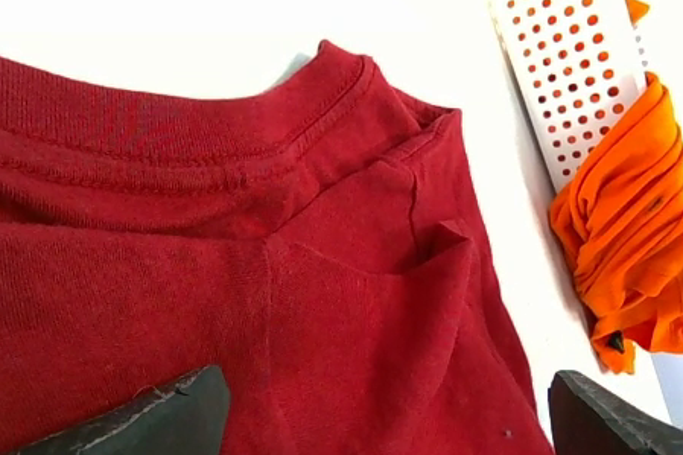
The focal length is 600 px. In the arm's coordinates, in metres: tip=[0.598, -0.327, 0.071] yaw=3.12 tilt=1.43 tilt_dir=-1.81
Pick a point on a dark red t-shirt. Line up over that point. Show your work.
Dark red t-shirt: pixel (235, 326)
Spot straight below the gripper: (287, 402)
Error right in the picture ≈ -0.024 m
Error up in the picture ≈ 0.013 m
Picture right, in the arm's axes = (cos(yaw), sin(yaw)) = (cos(3.12), sin(3.12)) = (-1.000, 0.022)
Picture up, in the arm's axes = (-sin(yaw), cos(yaw)) = (-0.022, -1.000)
Move = error right * picture right + error up * picture up = -0.024 * (-1.000, 0.022) + 0.013 * (-0.022, -1.000) = (0.024, -0.014) m
Goal = tip + move = (0.598, -0.327) + (0.024, -0.014) = (0.622, -0.341) m
Length of the move = sqrt(0.024^2 + (-0.014)^2) = 0.028 m
Already lined up (within 0.02 m)? 0.028 >= 0.02, so no
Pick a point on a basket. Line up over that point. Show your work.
Basket: pixel (569, 37)
Spot straight below the gripper: (287, 402)
Error right in the picture ≈ 0.175 m
Error up in the picture ≈ 0.282 m
Picture right, in the arm's axes = (cos(yaw), sin(yaw)) = (cos(3.12), sin(3.12)) = (-1.000, 0.022)
Picture up, in the arm's axes = (-sin(yaw), cos(yaw)) = (-0.022, -1.000)
Move = error right * picture right + error up * picture up = 0.175 * (-1.000, 0.022) + 0.282 * (-0.022, -1.000) = (-0.181, -0.278) m
Goal = tip + move = (0.598, -0.327) + (-0.181, -0.278) = (0.417, -0.605) m
Length of the move = sqrt((-0.181)^2 + (-0.278)^2) = 0.332 m
Already lined up (within 0.02 m)? 0.332 >= 0.02, so no
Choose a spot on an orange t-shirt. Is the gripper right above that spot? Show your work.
Orange t-shirt: pixel (645, 233)
Spot straight below the gripper: (287, 402)
Error right in the picture ≈ 0.260 m
Error up in the picture ≈ 0.173 m
Picture right, in the arm's axes = (cos(yaw), sin(yaw)) = (cos(3.12), sin(3.12)) = (-1.000, 0.022)
Picture up, in the arm's axes = (-sin(yaw), cos(yaw)) = (-0.022, -1.000)
Move = error right * picture right + error up * picture up = 0.260 * (-1.000, 0.022) + 0.173 * (-0.022, -1.000) = (-0.264, -0.167) m
Goal = tip + move = (0.598, -0.327) + (-0.264, -0.167) = (0.334, -0.494) m
Length of the move = sqrt((-0.264)^2 + (-0.167)^2) = 0.312 m
Lined up (within 0.02 m)? 0.312 >= 0.02, so no
